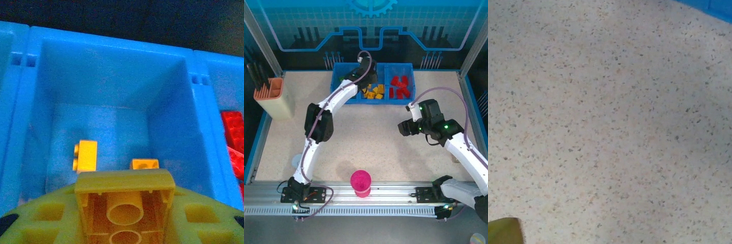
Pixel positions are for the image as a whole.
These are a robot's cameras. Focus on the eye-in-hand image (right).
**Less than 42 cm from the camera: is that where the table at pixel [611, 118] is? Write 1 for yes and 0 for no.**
1

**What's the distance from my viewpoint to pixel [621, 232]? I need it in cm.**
approx. 26.2 cm

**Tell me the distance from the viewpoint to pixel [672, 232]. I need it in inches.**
approx. 10.0 in

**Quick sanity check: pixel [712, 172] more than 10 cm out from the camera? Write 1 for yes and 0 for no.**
1

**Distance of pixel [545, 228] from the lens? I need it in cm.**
approx. 27.4 cm

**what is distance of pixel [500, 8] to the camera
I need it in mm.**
approx. 358 mm

